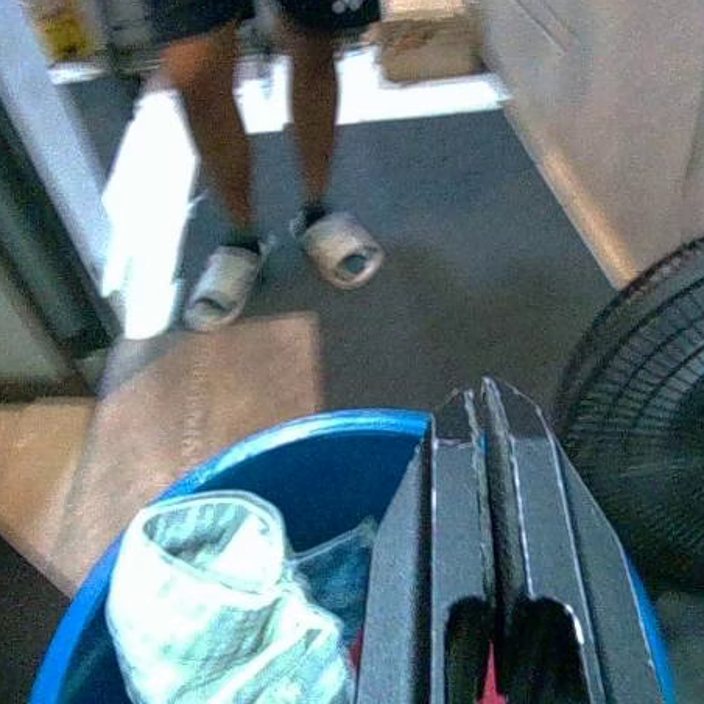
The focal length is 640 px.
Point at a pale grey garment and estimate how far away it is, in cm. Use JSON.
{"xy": [212, 622], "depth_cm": 30.3}
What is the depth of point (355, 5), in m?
0.959
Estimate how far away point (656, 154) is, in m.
0.992
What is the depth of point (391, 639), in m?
0.067
